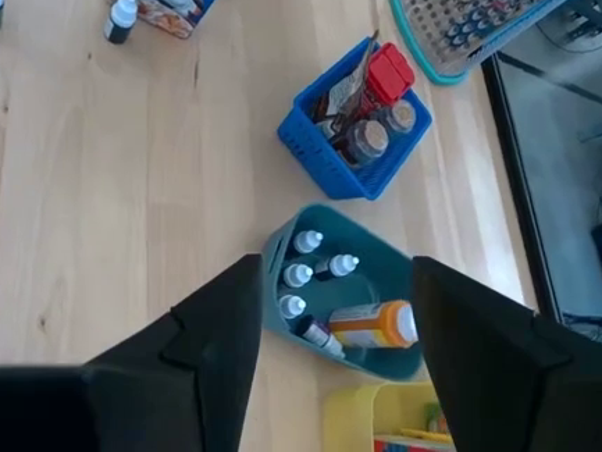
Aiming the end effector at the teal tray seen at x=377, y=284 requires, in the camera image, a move down.
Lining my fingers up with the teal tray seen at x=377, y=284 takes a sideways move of 64 millimetres right.
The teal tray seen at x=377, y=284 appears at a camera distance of 435 millimetres.
